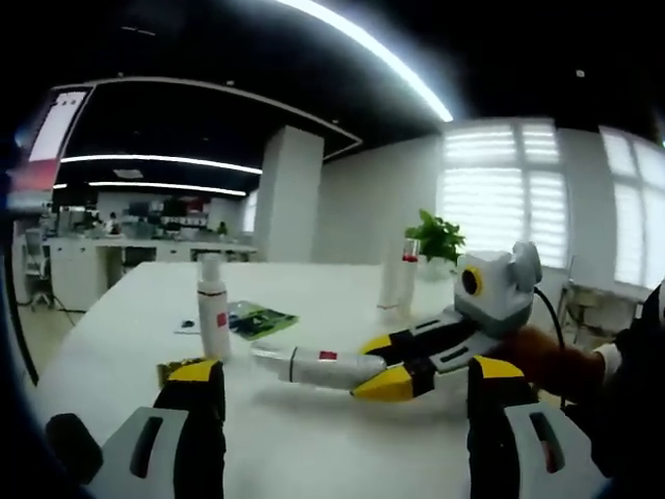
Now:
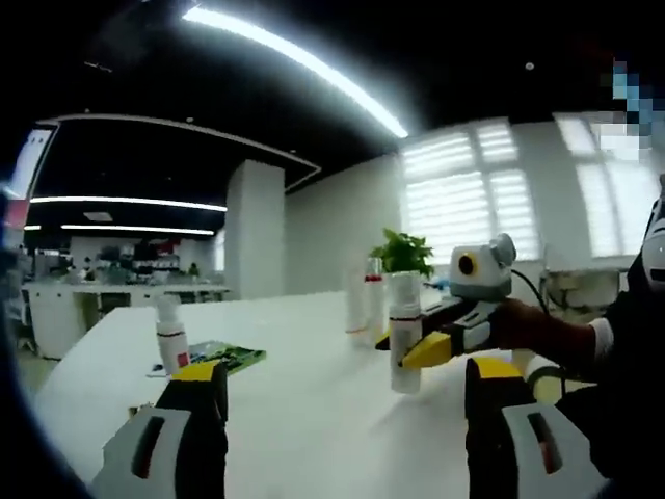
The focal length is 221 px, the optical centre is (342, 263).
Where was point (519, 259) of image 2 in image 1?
[545, 265]
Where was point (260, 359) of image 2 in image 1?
[291, 323]
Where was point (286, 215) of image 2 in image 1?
[322, 184]
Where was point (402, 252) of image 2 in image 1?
[435, 236]
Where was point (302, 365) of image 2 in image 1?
[333, 334]
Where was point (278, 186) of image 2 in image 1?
[317, 155]
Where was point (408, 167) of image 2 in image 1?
[449, 152]
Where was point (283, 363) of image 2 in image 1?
[314, 330]
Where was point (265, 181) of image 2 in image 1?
[304, 148]
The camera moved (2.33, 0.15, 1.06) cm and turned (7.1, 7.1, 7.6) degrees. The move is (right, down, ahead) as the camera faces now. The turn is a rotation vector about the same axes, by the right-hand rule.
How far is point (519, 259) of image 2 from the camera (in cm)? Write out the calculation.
In image 1: (545, 265)
Lens distortion: too large to triangulate
Depth by eye ≈ 179.4 cm
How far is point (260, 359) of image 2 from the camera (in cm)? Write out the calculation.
In image 1: (291, 323)
Lens distortion: too large to triangulate
Depth by eye ≈ 31.5 cm
